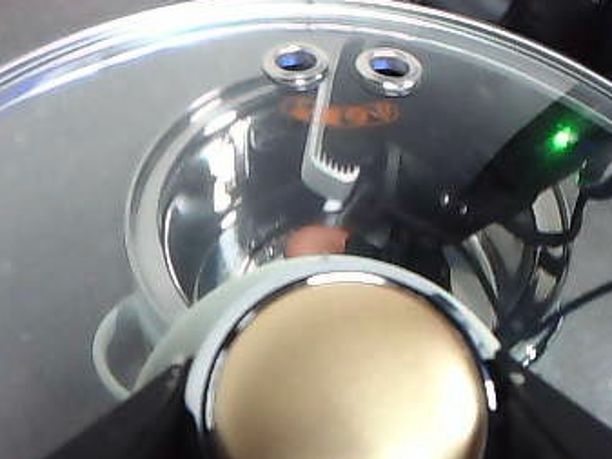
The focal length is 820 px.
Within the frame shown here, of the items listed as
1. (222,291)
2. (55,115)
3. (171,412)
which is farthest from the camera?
(55,115)

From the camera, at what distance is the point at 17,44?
2.401ft

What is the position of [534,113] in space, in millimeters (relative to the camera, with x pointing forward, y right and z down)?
(192, 54, -27)

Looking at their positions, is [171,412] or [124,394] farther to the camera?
[124,394]

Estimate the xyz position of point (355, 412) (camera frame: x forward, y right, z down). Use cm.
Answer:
(10.7, 0.6, 2.4)

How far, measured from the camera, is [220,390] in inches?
4.31

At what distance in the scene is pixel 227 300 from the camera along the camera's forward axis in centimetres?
12.9

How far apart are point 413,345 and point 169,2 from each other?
0.709m

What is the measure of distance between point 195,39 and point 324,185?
0.145 ft

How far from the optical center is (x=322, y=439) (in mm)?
105

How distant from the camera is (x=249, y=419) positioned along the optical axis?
106 millimetres

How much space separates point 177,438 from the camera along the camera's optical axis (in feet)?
0.365

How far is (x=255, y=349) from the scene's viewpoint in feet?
0.364

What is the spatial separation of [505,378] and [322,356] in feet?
0.090

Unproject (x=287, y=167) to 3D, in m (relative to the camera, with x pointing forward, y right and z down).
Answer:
(0.191, -0.004, -0.014)

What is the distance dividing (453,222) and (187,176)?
64 mm

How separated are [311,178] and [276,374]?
0.088 meters

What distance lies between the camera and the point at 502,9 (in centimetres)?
40.1

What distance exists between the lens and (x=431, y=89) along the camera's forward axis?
19.3 centimetres

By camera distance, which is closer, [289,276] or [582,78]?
[289,276]

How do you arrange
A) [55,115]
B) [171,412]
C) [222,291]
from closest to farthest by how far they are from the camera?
[171,412] < [222,291] < [55,115]
